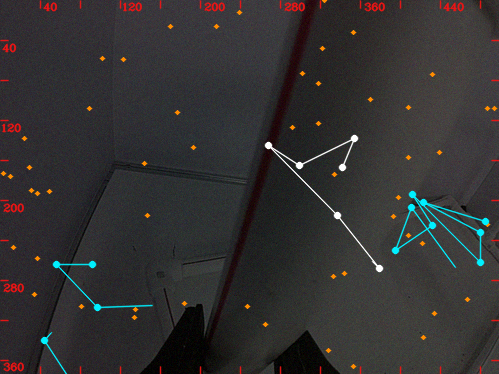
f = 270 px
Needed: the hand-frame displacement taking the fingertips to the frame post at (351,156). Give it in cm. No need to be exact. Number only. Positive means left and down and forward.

(-2, -7, -2)

